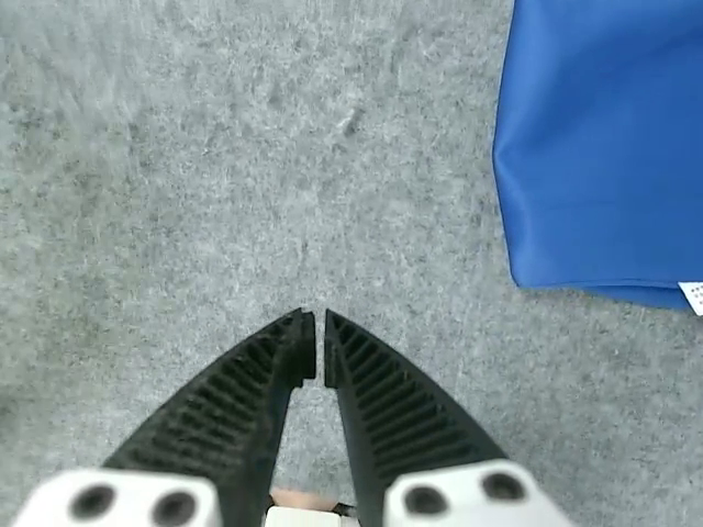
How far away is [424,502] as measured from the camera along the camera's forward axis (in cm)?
7.7

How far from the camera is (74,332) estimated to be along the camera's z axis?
0.932ft

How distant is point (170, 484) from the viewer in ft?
0.248

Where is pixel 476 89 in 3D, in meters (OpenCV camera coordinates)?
(0.067, -0.085, 0.256)

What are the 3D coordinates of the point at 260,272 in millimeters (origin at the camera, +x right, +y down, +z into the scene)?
(-47, 9, 275)

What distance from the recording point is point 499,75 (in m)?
0.255

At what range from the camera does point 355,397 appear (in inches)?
4.02

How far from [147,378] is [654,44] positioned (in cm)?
31.7

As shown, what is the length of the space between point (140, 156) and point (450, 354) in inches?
7.84

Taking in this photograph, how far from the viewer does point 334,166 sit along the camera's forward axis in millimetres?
264

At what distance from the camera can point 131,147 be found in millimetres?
266

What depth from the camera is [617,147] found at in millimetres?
249

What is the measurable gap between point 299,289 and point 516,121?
0.468 ft

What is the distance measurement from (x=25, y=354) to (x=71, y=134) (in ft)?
0.422

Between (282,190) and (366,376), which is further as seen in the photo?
(282,190)

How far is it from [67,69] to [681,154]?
31.6 cm

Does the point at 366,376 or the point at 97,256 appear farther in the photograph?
the point at 97,256

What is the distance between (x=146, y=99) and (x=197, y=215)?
6.5 cm

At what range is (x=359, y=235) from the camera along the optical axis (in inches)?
10.58

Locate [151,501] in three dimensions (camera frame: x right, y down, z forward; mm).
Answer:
(-28, 35, 72)
